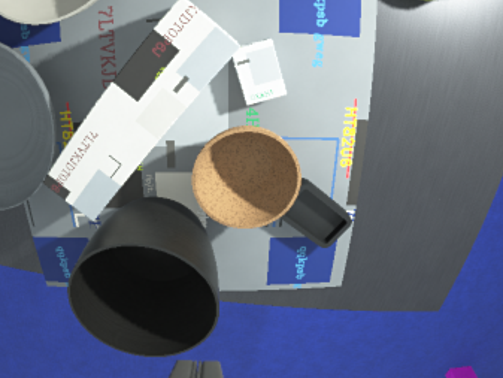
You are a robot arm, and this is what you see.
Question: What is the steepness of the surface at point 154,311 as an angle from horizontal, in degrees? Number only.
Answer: 83

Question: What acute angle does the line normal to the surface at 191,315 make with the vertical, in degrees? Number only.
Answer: 86

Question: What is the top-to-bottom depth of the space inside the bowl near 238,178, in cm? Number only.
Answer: 4.2

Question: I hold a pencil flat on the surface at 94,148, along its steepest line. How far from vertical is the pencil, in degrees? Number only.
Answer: 90

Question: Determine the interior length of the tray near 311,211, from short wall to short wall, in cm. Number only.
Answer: 6.9

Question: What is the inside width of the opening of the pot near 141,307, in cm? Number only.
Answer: 13.8

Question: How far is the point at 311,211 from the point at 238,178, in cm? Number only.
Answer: 9.1

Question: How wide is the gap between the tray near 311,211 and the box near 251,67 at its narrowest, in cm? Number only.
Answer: 9.7

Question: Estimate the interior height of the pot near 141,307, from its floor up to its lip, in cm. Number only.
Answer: 11.0

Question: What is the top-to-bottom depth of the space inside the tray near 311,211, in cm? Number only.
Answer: 1.1

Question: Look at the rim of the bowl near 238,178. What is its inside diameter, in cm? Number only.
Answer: 9.5

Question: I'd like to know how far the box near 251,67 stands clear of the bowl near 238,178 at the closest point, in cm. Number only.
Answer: 2.0

